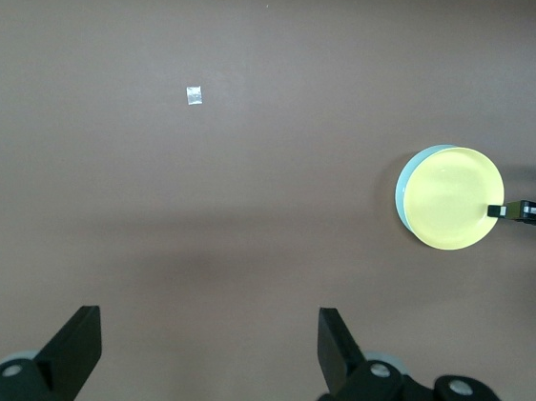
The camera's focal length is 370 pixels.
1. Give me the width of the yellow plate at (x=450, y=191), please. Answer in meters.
0.160 meters
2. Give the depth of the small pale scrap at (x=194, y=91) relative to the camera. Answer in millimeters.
596 millimeters
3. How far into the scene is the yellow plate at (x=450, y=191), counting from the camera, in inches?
23.6 inches
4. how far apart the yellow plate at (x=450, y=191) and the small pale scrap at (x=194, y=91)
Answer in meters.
0.449 meters
